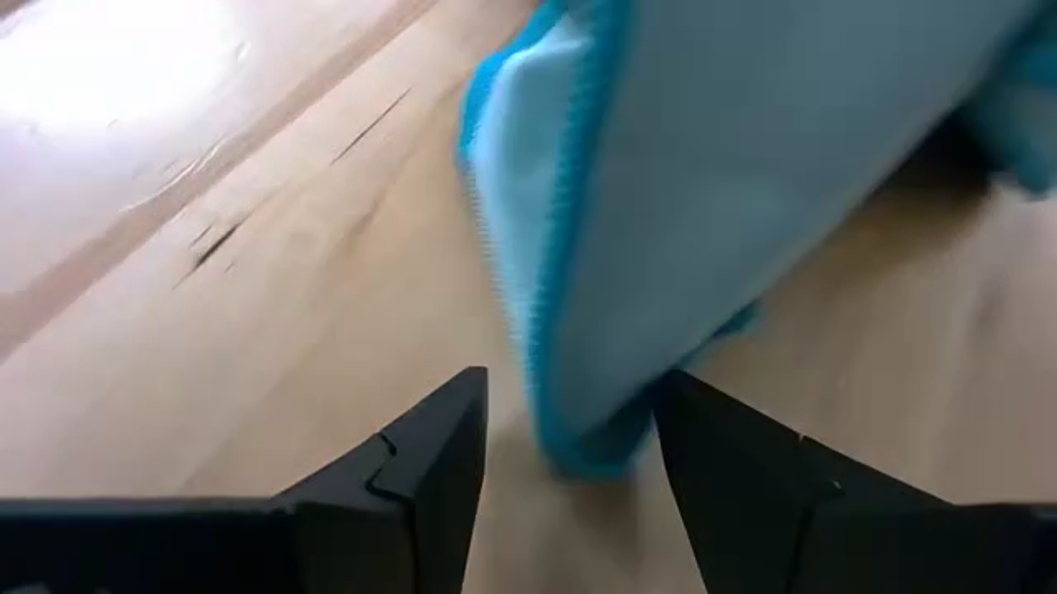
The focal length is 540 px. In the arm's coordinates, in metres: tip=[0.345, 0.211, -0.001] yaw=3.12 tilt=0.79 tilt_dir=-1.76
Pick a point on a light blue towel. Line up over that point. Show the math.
Light blue towel: at (654, 182)
Spot straight below the gripper: (581, 395)
Offset right in the picture ≈ 0.001 m
Offset up in the picture ≈ 0.020 m
Picture right, in the arm's axes = (cos(yaw), sin(yaw)) = (cos(3.12), sin(3.12)) = (-1.000, 0.022)
Picture up, in the arm's axes = (-sin(yaw), cos(yaw)) = (-0.022, -1.000)
Move = offset right × picture right + offset up × picture up = 0.001 × (-1.000, 0.022) + 0.020 × (-0.022, -1.000) = (-0.001, -0.020) m
New position = tip + move = (0.345, 0.211) + (-0.001, -0.020) = (0.344, 0.191) m
Distance to move = √((-0.001)² + (-0.020)²) = 0.02002 m
Lined up before moving (within 0.02 m)? 0.02002 ≥ 0.02, so no
